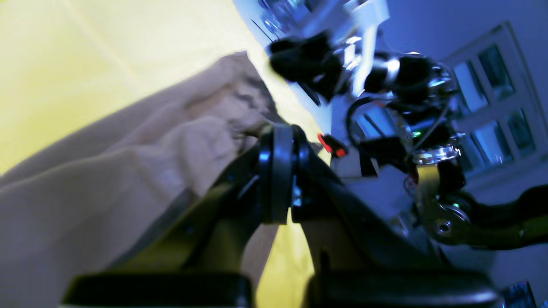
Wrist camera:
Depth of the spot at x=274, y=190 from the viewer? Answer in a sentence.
The scene depth at the spot at x=274, y=190 is 0.097 m.
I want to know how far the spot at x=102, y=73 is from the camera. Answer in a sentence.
The scene depth at the spot at x=102, y=73 is 0.171 m.
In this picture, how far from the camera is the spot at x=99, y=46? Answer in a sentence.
In camera coordinates, the spot at x=99, y=46 has a depth of 0.180 m.
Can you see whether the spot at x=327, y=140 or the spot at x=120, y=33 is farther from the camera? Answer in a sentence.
From the camera's viewpoint, the farther of the spot at x=327, y=140 and the spot at x=120, y=33 is the spot at x=327, y=140.
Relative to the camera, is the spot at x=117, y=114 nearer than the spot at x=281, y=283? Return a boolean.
True
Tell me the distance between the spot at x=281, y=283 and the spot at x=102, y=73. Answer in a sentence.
As the crow flies, the spot at x=281, y=283 to the spot at x=102, y=73 is 0.232 m.
